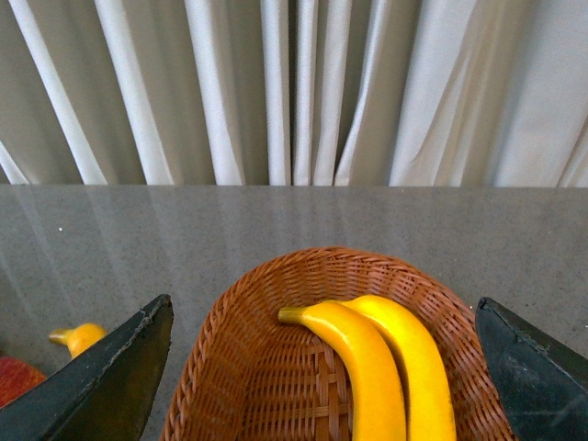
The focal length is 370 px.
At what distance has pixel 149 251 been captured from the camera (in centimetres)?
50.6

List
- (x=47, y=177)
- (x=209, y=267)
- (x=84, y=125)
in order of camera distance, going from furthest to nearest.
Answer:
1. (x=47, y=177)
2. (x=84, y=125)
3. (x=209, y=267)

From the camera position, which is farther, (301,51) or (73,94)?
(73,94)

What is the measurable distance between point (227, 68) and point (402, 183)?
13.58 inches

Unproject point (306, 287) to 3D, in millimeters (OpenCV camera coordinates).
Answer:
(13, 66, 389)

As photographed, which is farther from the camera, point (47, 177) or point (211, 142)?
point (47, 177)

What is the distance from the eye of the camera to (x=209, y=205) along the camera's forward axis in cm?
61.0

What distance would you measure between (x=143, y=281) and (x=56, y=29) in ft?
1.358

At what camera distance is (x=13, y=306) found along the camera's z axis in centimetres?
42.3

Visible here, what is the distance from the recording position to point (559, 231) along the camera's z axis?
0.526 m

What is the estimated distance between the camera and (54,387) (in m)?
0.064

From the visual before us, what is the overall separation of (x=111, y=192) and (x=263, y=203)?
27.9cm

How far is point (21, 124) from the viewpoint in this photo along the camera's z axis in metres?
0.634

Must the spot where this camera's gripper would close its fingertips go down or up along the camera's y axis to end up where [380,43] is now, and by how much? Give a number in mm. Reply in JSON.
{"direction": "up", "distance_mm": 274}

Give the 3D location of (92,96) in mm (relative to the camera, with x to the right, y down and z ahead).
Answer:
(-345, -220, 619)

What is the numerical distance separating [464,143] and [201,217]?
0.444 meters

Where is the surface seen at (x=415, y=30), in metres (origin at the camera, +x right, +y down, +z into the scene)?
(0.172, -0.275, 0.514)

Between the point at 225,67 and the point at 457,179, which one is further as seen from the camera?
the point at 457,179

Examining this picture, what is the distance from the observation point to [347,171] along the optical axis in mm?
631

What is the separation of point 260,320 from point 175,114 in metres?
0.430

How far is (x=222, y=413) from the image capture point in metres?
0.283

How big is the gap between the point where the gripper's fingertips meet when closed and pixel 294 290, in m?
0.290

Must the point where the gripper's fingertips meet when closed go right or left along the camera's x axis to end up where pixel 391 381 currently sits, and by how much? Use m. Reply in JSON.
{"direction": "right", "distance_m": 0.067}

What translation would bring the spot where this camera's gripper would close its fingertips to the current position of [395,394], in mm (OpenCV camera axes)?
(67, 104, 169)

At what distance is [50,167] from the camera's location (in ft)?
2.285

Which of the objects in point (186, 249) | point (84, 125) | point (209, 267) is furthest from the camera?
point (84, 125)

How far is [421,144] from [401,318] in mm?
345
